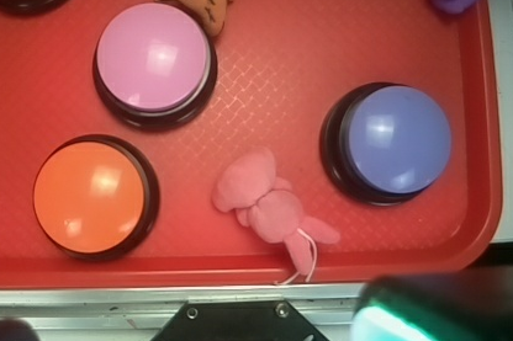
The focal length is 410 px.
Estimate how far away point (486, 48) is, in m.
0.281
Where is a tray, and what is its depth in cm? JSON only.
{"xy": [337, 17], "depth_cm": 29.9}
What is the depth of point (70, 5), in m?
0.296
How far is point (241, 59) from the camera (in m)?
0.296
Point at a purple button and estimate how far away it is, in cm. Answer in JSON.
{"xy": [153, 48], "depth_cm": 25.9}
